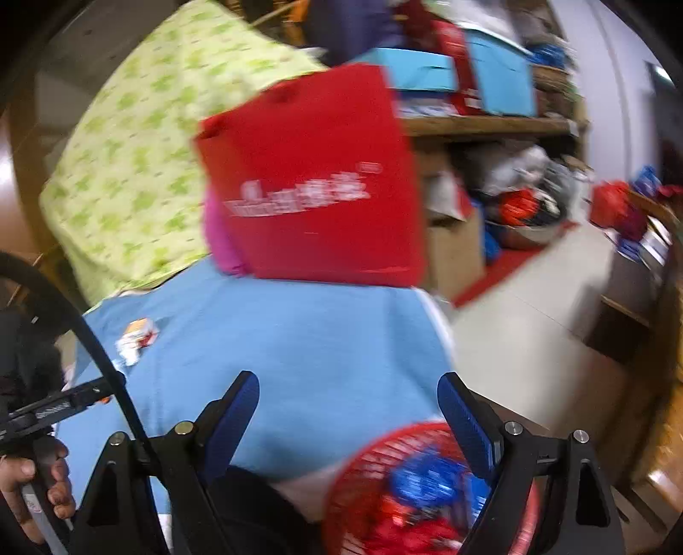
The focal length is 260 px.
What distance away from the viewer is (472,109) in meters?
0.53

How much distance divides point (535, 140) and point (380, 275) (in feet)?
3.60

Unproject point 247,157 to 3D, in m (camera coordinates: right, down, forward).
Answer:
(-0.133, -0.197, 0.300)

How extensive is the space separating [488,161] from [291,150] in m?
0.90

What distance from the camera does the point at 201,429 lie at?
0.07 m

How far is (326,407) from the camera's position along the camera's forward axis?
29.0 cm

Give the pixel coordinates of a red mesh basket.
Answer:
(363, 478)

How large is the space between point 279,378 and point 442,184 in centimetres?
67.4

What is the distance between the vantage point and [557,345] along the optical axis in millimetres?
641

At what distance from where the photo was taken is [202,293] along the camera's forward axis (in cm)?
57.9

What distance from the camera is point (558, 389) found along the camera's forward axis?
1.758ft

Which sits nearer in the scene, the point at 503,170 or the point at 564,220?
the point at 503,170

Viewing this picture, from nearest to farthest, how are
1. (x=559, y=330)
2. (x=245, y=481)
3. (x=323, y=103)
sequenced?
1. (x=245, y=481)
2. (x=323, y=103)
3. (x=559, y=330)

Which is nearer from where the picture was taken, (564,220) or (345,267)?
(345,267)

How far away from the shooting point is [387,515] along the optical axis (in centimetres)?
24.2

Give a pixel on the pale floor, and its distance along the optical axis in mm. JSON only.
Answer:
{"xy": [534, 342], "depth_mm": 689}

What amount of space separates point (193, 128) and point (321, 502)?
43.75 inches

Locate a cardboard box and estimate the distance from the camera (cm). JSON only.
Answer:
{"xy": [453, 252], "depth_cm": 83.4}

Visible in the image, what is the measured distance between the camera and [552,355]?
24.55 inches

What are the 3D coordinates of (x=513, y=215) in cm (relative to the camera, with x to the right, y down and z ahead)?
(72.8, -37.4, 92.5)
